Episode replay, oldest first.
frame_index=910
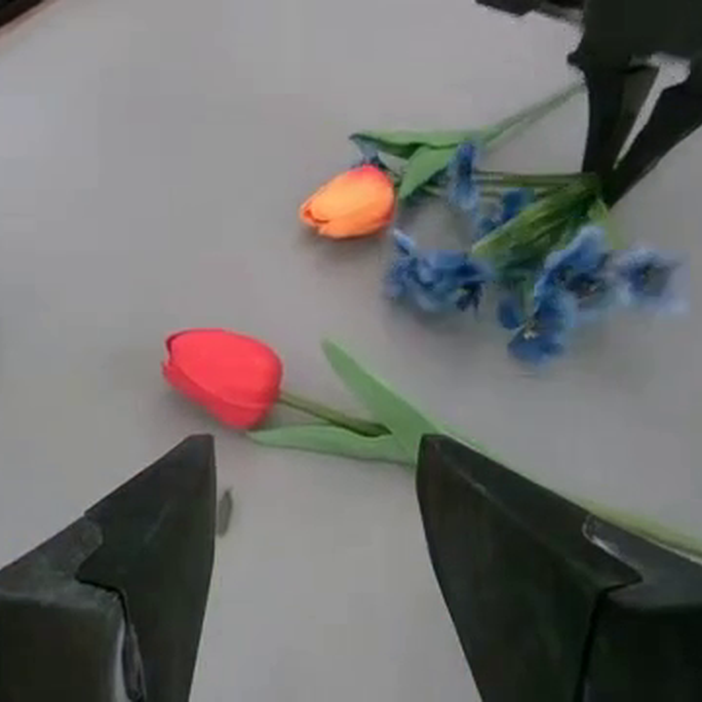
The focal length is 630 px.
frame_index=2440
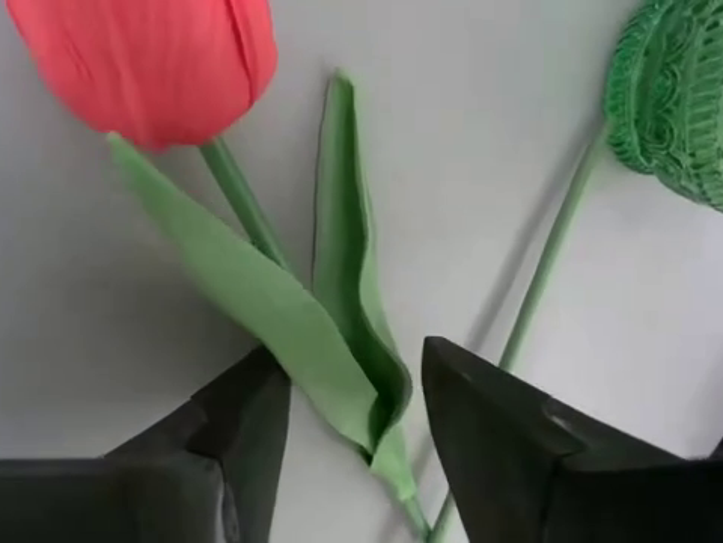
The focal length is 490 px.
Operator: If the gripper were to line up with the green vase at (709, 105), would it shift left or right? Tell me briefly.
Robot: Pretty sure it's right.
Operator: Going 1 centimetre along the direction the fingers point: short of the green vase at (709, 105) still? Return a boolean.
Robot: true
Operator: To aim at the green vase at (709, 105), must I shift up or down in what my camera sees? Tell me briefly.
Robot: Move the hand up.
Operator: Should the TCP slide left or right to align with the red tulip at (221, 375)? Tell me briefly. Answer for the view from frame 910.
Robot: Left, that's it.
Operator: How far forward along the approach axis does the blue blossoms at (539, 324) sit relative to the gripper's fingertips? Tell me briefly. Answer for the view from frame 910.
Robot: Close to 17.2 centimetres.
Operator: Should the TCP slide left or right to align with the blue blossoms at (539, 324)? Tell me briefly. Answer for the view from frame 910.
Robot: Easy: right.
